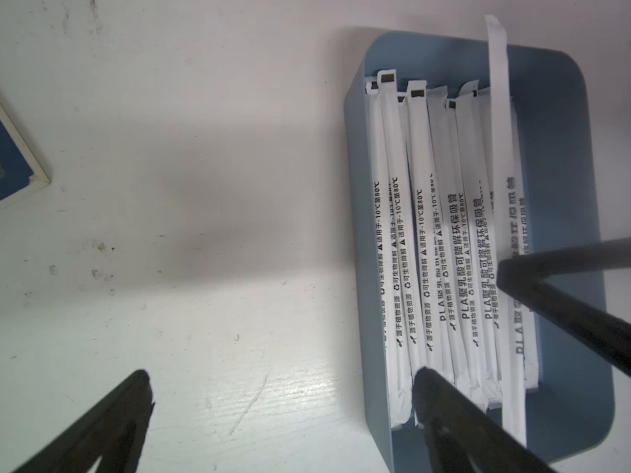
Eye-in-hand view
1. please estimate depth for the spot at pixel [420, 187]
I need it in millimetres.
Its depth is about 213 millimetres.
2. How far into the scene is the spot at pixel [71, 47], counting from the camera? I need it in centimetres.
The spot at pixel [71, 47] sits about 14.5 centimetres away.
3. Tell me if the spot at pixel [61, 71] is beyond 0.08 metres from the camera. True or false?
True.
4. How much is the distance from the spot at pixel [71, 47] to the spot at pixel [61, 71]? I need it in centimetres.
Approximately 1.5 centimetres.
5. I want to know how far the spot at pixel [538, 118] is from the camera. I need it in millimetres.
It's 244 millimetres away.
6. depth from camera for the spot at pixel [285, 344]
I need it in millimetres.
The depth is 183 millimetres.
